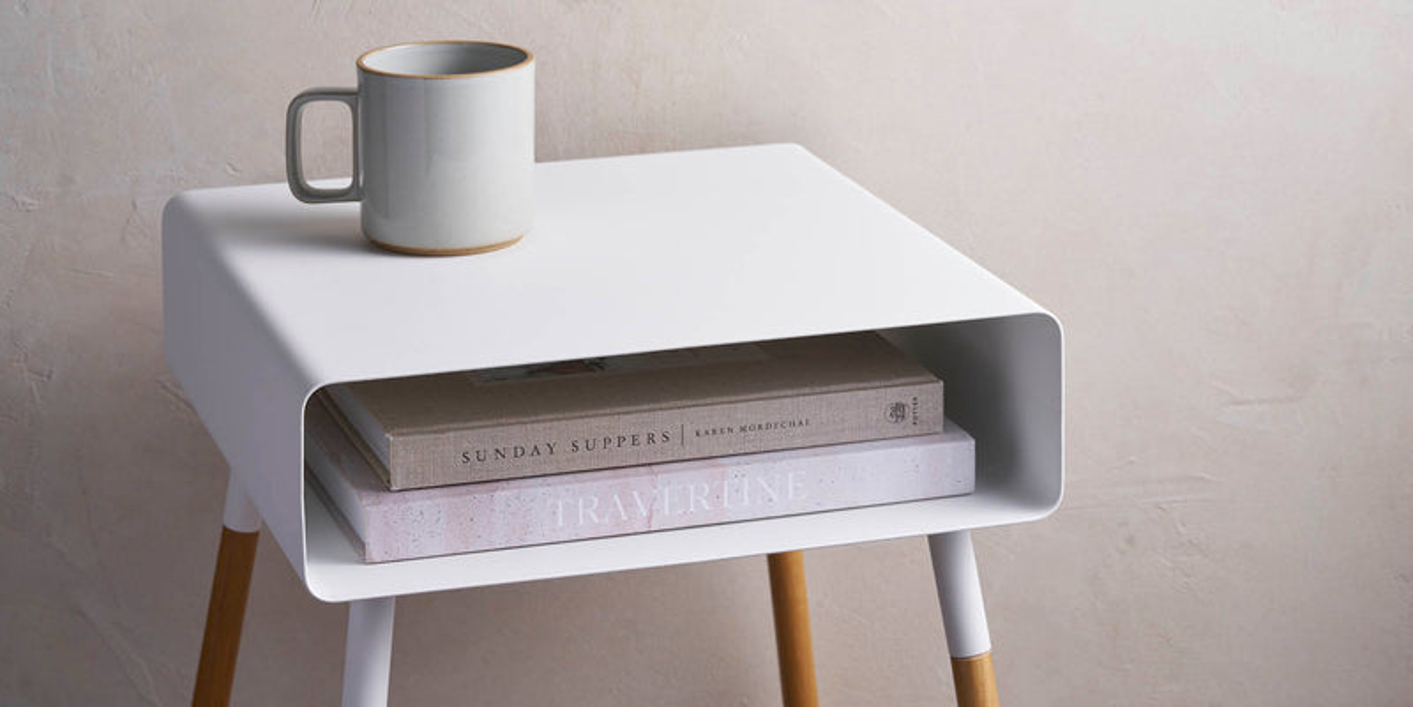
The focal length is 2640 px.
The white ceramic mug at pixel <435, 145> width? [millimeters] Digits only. 122
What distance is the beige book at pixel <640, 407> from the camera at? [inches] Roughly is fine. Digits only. 48
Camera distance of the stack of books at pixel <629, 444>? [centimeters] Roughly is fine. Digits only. 123
